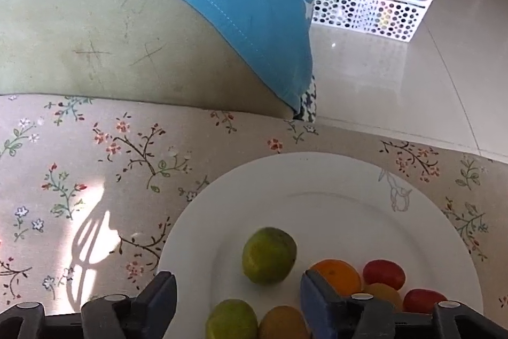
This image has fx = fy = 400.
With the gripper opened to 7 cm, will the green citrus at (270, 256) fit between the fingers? yes
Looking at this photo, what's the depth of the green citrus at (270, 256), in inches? 8.6 in
